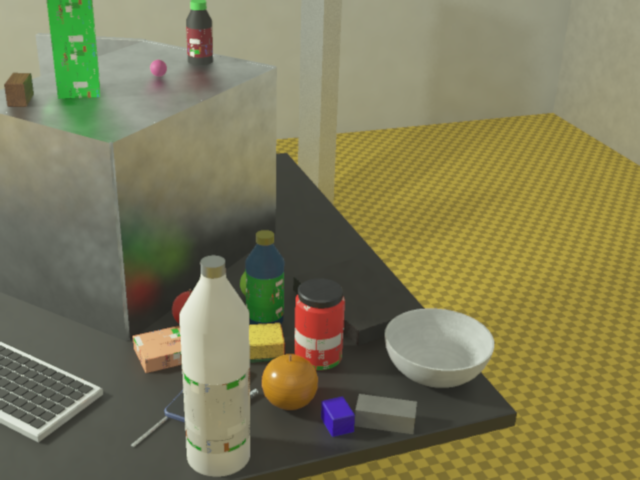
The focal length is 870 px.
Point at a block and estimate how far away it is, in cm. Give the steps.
Location: (337, 416)
Endpoints: (333, 399), (341, 433)
Size in pixels = sqrt((341 - 333)^2 + (433 - 399)^2) = 35 px
True size: about 5.1 cm
Distance from the camera = focal length * true size / size in pixels = 870 * 5.1 / 35 = 126.8 cm
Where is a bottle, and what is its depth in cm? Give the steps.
Location: (199, 34)
Endpoints: (186, 32), (212, 32)
Size in pixels = 212 - 186 = 26 px
True size: about 4.8 cm
Distance from the camera = focal length * true size / size in pixels = 870 * 4.8 / 26 = 160.6 cm
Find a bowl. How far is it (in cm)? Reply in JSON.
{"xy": [438, 346], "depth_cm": 145.3}
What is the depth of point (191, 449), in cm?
118.5
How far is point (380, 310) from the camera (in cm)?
151.2
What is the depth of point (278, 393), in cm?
127.6
